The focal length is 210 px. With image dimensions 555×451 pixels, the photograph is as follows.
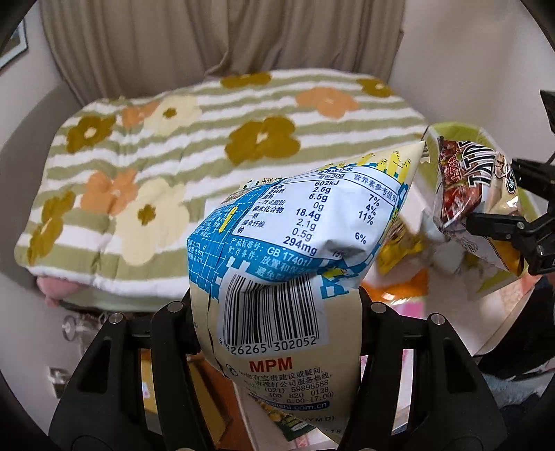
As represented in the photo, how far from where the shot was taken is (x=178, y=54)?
903 millimetres

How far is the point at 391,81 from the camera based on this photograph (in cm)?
115.4

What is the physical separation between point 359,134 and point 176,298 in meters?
0.829

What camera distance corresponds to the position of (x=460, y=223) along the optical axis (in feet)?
0.479

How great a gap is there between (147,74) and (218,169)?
3.410ft

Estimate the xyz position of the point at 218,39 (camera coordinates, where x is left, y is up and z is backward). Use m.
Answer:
(0.316, 0.929, -0.822)

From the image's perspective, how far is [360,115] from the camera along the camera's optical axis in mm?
828

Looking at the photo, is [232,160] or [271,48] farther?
[271,48]

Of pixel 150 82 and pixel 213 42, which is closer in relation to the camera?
pixel 213 42

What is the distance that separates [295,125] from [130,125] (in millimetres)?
787

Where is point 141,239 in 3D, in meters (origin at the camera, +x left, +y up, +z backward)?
(0.368, -0.071, -0.487)

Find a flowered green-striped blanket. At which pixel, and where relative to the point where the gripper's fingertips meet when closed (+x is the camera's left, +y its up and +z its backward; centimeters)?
[208,139], offset (25.2, 30.4, -58.5)

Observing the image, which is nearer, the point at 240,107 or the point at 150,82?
the point at 240,107

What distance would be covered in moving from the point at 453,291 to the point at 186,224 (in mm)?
605

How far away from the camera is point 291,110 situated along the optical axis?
823 mm

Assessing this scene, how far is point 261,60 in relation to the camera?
108.6 centimetres

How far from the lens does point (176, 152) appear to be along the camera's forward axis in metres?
0.688

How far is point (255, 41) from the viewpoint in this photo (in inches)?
36.36
